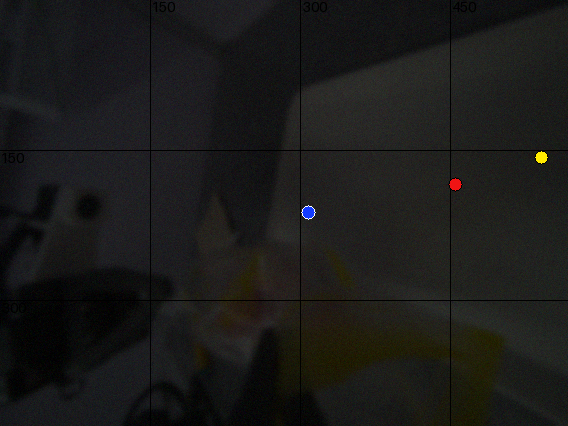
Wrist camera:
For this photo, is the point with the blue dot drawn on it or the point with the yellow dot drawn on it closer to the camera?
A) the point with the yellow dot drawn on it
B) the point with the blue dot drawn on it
A)
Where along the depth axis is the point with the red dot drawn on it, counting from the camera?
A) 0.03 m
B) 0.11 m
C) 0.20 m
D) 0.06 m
C)
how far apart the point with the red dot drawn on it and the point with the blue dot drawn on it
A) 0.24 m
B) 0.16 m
B)
